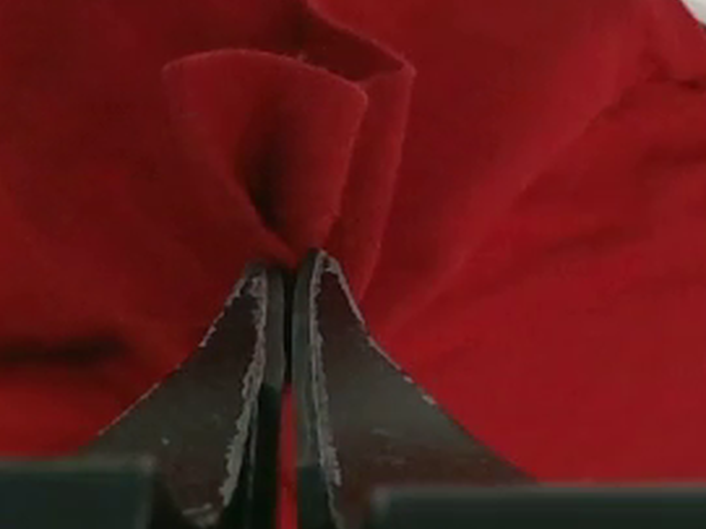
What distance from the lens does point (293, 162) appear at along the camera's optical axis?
0.15 meters

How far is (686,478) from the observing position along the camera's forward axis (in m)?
0.36

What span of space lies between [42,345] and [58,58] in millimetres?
72

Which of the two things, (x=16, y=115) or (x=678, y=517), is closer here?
(x=678, y=517)

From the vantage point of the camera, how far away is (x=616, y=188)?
313 mm

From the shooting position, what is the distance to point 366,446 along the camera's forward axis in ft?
0.27

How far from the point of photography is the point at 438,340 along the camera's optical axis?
300 mm

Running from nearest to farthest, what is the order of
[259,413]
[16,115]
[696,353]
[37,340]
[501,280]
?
[259,413] < [16,115] < [37,340] < [501,280] < [696,353]

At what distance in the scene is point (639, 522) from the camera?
0.03 meters

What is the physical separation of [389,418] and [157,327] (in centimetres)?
17.8

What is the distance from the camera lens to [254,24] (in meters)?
0.24

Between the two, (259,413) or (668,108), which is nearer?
(259,413)

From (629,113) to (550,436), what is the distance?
105mm

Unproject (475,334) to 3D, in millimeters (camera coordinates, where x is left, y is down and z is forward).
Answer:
(-36, 20, 307)

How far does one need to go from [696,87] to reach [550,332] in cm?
8.7

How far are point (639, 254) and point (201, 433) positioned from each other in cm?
26.1

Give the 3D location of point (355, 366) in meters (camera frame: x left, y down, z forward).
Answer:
(0.000, 0.010, 0.103)

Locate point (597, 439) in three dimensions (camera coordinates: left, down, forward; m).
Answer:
(-0.079, 0.056, 0.343)

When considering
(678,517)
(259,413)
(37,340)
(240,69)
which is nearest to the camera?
(678,517)

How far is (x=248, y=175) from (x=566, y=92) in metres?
0.15

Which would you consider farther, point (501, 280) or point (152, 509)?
point (501, 280)

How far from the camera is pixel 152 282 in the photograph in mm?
256

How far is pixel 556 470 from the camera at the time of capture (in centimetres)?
33.9
